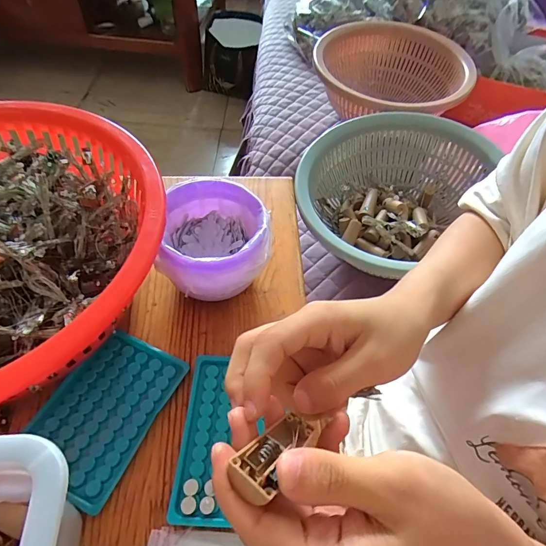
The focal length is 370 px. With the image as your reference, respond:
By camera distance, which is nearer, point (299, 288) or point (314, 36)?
point (299, 288)

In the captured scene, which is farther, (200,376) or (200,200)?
(200,200)

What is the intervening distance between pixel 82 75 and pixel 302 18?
1065 millimetres

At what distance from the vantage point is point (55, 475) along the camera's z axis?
210 mm

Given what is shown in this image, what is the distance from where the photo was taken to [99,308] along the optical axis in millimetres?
263

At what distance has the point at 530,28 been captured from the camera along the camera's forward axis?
745 mm

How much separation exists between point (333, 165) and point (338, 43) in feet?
0.958

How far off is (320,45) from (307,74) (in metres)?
0.178

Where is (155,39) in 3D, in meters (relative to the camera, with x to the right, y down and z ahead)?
(-0.465, -0.924, 1.480)

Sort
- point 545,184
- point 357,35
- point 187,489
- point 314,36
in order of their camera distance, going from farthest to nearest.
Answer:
point 314,36
point 357,35
point 187,489
point 545,184

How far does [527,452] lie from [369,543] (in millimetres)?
142

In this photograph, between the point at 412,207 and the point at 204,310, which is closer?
the point at 204,310

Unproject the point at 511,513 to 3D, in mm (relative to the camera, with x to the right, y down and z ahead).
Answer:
(161, 162, 250)

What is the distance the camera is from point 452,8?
704mm

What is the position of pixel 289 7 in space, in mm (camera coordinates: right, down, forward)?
(49, -782, 1096)

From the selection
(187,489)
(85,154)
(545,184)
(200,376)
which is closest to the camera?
(545,184)

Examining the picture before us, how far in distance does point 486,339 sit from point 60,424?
1.133 ft

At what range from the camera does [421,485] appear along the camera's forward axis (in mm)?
149

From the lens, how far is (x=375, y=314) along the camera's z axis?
20.7 centimetres

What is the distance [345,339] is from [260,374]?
0.175 ft

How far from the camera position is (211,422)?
0.323m

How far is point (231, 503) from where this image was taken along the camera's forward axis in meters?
0.149

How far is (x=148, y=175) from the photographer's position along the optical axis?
334mm
